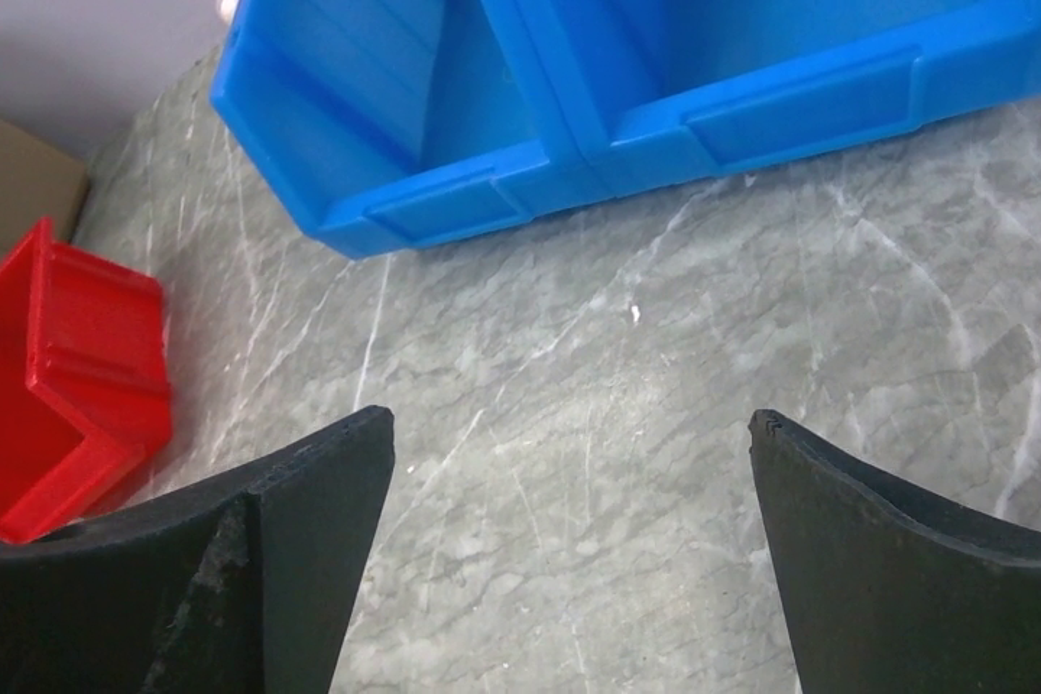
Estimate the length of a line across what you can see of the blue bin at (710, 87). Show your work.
Real size ≈ 14.8 cm
Edges: (558, 97), (1022, 97)
Size in pixels = 1022 - 558 = 464 px
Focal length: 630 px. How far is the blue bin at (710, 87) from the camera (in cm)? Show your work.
Depth = focal length × real size / size in pixels = 630 × 14.8 / 464 = 20.1 cm
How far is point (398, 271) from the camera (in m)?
0.345
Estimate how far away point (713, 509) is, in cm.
22.4
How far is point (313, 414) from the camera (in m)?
0.341
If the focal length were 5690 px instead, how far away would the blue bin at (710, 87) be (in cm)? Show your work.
Depth = focal length × real size / size in pixels = 5690 × 14.8 / 464 = 181.5 cm
